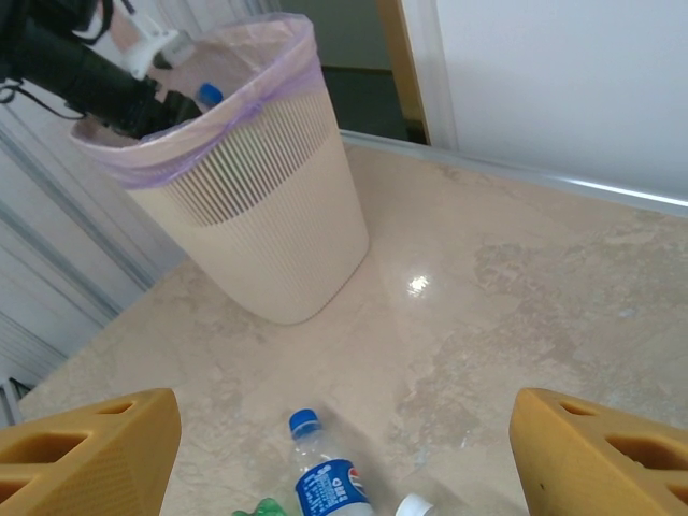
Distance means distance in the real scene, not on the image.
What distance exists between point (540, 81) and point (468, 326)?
1.237 ft

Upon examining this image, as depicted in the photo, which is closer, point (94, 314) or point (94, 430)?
point (94, 430)

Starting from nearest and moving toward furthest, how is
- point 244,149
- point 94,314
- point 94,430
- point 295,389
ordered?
point 94,430
point 244,149
point 295,389
point 94,314

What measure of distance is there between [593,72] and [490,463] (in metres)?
0.493

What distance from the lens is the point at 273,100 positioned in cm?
39.3

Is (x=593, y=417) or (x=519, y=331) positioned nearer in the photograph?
(x=593, y=417)

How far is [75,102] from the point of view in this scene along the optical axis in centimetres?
39.9

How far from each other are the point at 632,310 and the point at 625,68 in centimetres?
30.0

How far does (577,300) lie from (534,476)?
0.435 metres

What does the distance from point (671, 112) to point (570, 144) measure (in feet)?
0.445

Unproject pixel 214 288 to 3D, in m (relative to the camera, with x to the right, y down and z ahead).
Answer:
(-0.202, 0.053, 0.673)

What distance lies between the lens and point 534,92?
0.617 m

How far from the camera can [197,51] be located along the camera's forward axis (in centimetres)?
54.2

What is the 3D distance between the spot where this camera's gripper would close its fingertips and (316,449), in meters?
0.359

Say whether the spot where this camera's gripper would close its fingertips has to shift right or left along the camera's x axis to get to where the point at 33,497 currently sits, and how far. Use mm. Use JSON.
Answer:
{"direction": "left", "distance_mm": 41}

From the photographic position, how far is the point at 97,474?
0.066 metres

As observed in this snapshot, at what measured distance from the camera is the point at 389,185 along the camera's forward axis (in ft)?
2.334

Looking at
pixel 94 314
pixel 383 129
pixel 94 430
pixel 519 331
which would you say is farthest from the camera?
pixel 383 129

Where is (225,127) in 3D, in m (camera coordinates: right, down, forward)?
(-0.102, -0.113, 0.371)

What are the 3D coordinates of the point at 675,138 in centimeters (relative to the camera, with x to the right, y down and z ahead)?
(42.0, -14.7, 52.7)

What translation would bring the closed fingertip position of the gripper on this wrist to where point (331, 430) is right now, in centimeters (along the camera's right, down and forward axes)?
(-1.1, 15.3, 35.6)

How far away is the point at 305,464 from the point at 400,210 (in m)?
0.393

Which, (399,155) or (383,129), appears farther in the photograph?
(383,129)

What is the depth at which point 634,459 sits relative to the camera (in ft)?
0.231

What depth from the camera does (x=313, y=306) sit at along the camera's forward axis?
55.8 centimetres

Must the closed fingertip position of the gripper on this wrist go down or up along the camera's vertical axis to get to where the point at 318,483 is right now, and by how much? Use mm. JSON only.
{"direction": "down", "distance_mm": 161}

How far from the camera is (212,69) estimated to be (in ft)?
1.845
